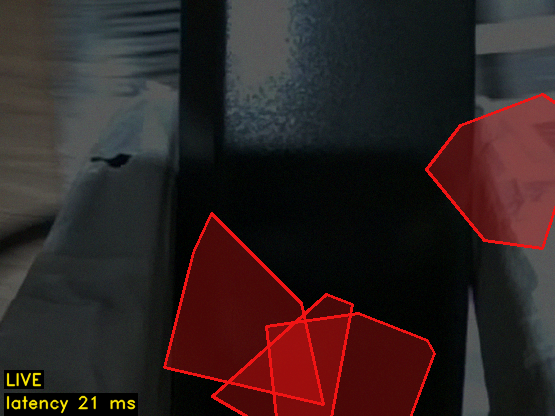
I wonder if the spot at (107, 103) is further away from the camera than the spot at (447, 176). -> yes
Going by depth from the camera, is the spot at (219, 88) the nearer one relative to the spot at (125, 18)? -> yes
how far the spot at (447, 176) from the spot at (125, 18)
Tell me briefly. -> The real-world distance between the spot at (447, 176) and the spot at (125, 18) is approximately 97 millimeters.
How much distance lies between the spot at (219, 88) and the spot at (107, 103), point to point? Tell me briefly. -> Taking depth into account, the spot at (219, 88) and the spot at (107, 103) are 82 millimeters apart.
